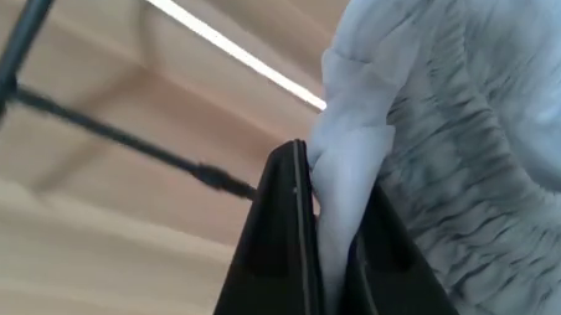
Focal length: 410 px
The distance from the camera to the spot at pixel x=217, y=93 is 0.798 m.
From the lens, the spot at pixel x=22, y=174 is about 0.727 m away.
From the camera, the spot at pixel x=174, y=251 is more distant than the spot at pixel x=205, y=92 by 0.205 m.
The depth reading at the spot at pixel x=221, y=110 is 0.836 m.
